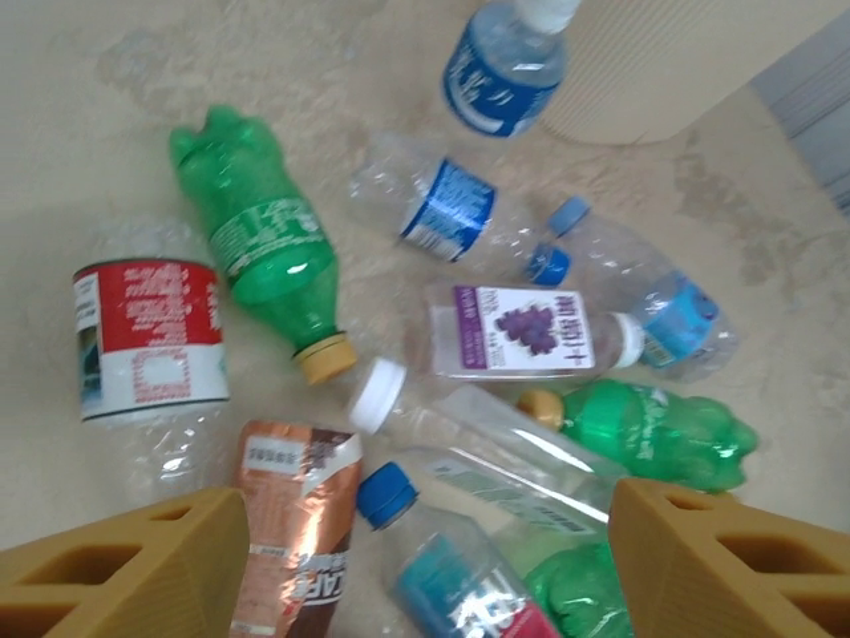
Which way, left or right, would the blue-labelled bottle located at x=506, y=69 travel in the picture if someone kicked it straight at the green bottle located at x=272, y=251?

left

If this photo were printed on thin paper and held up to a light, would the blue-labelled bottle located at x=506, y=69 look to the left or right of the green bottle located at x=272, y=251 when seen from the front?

right

